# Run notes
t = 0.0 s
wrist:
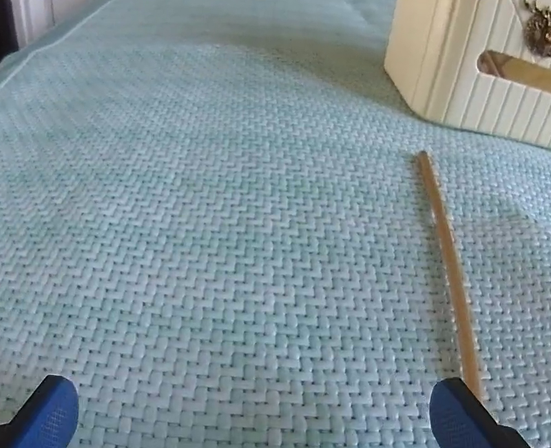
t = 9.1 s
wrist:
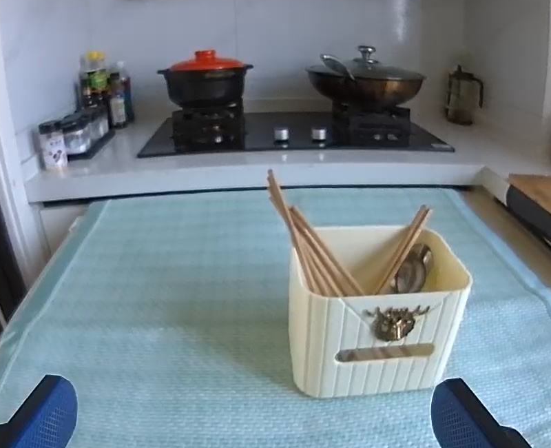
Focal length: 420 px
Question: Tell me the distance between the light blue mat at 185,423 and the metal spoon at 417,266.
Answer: Around 28.6 cm

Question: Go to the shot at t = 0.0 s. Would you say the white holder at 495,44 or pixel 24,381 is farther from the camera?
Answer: The white holder at 495,44

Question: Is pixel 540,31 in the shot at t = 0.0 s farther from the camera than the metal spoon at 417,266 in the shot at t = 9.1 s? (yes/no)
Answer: No

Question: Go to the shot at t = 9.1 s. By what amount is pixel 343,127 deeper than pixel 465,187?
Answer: Around 18.6 cm

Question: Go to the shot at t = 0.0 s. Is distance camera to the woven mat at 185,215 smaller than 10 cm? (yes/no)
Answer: No

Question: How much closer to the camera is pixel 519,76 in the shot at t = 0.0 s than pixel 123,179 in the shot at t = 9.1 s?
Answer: 57.5 cm

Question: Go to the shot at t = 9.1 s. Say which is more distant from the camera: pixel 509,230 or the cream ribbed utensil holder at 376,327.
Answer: Pixel 509,230

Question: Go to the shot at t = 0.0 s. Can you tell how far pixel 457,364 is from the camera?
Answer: Around 14.4 cm

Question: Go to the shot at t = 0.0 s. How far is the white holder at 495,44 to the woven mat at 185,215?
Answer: Around 23.4 cm

